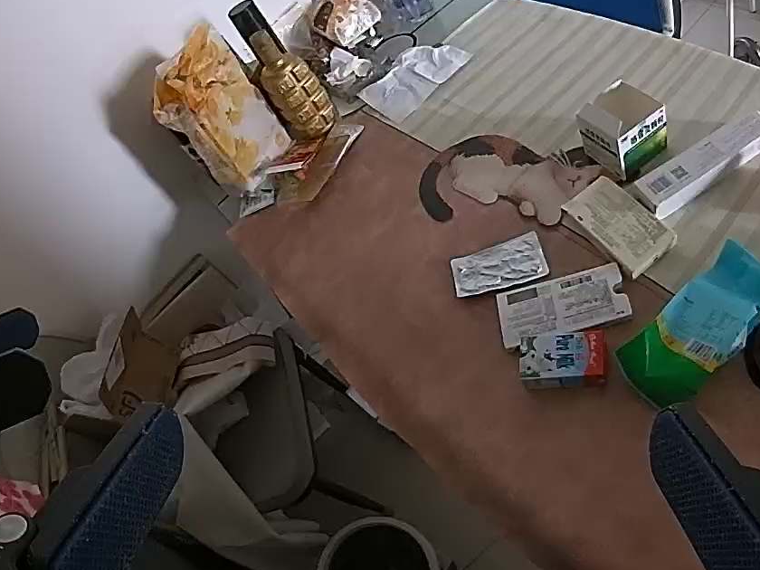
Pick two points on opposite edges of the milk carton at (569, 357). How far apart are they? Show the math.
True size ≈ 9.1 cm
Edges: (519, 362), (607, 355)
Apparent size = √((607 - 519)² + (362 - 355)²) = 88 px
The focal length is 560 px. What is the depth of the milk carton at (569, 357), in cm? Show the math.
Distance from the camera = focal length × true size / apparent size = 560 × 9.1 / 88 = 57.9 cm
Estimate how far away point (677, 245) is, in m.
0.607
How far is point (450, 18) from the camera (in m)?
1.058
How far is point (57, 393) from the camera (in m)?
0.923
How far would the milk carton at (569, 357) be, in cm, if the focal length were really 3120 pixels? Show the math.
Distance from the camera = focal length × true size / apparent size = 3120 × 9.1 / 88 = 322.6 cm
